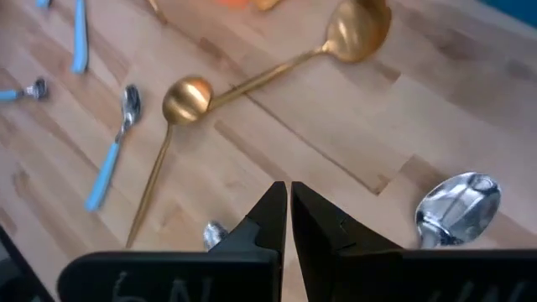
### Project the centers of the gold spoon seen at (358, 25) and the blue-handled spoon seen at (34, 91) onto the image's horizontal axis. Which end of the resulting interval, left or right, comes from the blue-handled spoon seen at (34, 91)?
Left

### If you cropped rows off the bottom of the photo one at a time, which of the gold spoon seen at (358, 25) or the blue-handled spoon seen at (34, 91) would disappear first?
The blue-handled spoon

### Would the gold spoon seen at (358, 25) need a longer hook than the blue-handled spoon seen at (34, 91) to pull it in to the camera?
No

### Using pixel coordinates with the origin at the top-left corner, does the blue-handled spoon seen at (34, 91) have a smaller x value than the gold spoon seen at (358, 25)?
Yes

